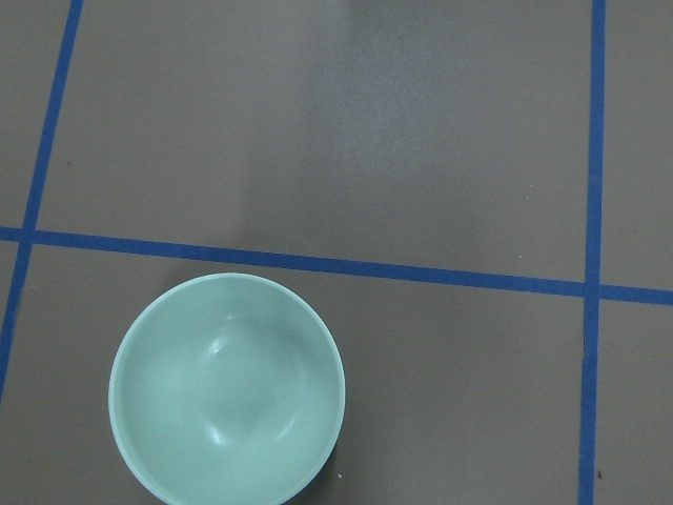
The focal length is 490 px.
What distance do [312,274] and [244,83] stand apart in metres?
0.15

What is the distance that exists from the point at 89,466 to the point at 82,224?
0.17 m

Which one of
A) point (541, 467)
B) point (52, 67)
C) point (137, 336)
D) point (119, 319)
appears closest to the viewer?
point (137, 336)

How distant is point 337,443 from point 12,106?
34.6 centimetres

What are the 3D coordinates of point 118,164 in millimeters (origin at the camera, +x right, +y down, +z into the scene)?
(-161, -64, 358)

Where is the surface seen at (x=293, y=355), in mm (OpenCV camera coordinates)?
(-28, 69, 323)

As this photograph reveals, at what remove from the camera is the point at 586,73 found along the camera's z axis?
35.5cm

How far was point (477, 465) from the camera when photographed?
0.32 meters

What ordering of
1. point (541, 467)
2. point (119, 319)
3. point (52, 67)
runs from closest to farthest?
point (541, 467), point (119, 319), point (52, 67)

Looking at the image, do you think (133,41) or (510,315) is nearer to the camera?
(510,315)

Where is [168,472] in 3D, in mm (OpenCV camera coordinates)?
(-99, 131, 286)

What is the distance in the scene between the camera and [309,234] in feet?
1.13

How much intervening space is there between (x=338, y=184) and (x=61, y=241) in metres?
0.20

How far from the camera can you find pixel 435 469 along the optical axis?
1.050 feet

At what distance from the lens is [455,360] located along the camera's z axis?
0.33m

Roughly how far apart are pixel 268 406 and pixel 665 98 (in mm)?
357

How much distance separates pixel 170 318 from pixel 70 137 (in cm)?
17.0

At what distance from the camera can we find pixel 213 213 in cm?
35.0

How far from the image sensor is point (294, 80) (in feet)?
1.19

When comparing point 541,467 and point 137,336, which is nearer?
point 137,336

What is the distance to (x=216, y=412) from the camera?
0.32 meters

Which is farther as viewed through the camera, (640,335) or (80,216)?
(80,216)

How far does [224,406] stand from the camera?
12.73 inches
